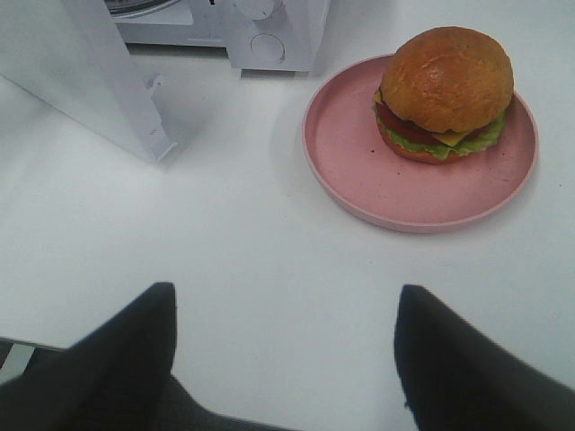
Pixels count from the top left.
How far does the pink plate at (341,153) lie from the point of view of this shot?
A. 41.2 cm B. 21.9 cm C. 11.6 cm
A.
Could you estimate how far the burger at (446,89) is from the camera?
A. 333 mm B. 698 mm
A.
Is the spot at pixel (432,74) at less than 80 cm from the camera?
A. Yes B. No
A.
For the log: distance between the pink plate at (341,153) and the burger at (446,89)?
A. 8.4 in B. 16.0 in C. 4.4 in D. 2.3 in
C.
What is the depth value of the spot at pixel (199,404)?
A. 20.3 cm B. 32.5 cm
B.
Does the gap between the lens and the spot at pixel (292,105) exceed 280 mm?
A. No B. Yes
B.
